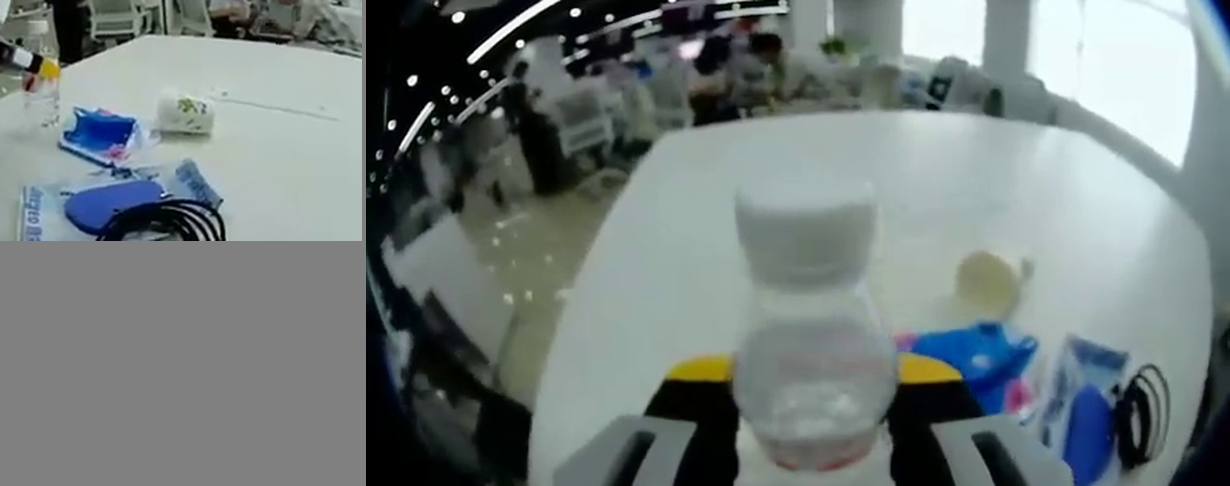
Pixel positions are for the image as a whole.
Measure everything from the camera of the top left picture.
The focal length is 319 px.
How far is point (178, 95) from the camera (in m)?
0.467
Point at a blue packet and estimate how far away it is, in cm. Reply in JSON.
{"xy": [103, 133], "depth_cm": 47.2}
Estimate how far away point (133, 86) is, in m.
0.709
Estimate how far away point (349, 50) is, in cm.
187.0
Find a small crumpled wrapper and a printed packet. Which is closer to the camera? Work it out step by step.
Small crumpled wrapper: pixel (184, 115), depth ~ 46.1 cm
Printed packet: pixel (46, 228), depth ~ 31.9 cm
Compare the depths: 31.9 < 46.1
Answer: printed packet
